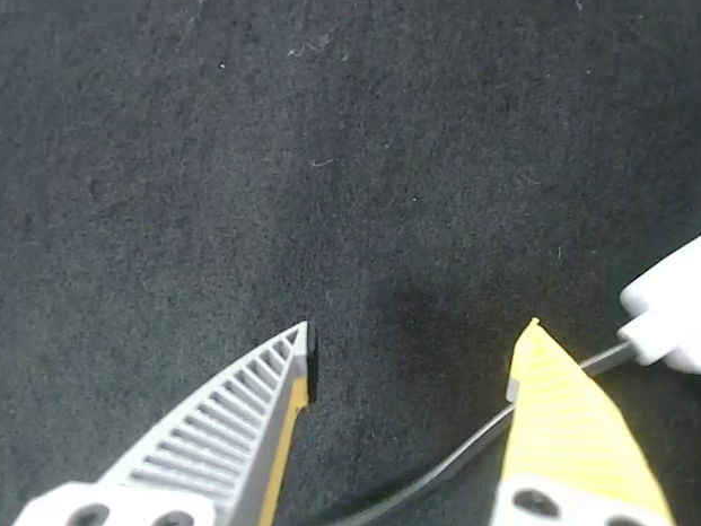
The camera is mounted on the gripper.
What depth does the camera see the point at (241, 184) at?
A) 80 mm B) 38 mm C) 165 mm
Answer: C
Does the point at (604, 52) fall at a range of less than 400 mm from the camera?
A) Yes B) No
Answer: A
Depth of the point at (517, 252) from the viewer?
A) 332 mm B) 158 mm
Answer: B
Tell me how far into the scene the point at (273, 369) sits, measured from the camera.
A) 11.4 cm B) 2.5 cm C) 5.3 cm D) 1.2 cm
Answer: A
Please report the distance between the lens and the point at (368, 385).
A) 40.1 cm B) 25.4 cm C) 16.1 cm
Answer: C
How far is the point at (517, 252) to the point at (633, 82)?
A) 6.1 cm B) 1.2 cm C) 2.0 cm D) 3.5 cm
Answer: A
